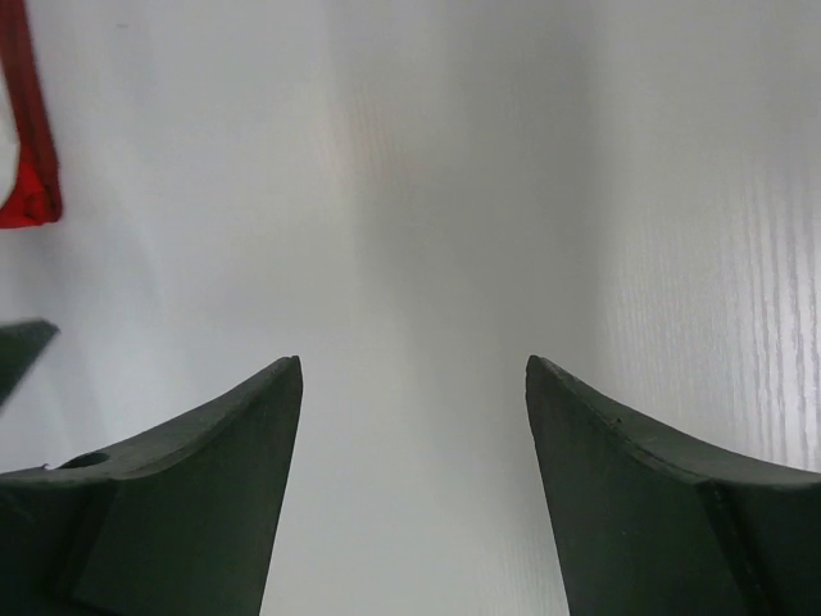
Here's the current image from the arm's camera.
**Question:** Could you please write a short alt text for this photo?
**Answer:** Two dark gripper fingers above a mostly empty pale surface, with a red and white item at the top left edge.

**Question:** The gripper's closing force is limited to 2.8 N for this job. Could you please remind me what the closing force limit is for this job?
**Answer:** 2.8 N

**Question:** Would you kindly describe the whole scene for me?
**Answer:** The view looks onto a smooth, pale grey surface that is mostly bare, with soft shading across it. Two dark gripper fingers reach in from the bottom corners. Part of a red and white item shows at the upper left, with a dark pointed shape below it at the left edge.

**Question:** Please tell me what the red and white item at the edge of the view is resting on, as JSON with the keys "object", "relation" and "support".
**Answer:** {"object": "red and white item", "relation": "on", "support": "pale grey surface"}

**Question:** In this picture, the point @ 26,141 is left of the gripper or right?
**Answer:** Left

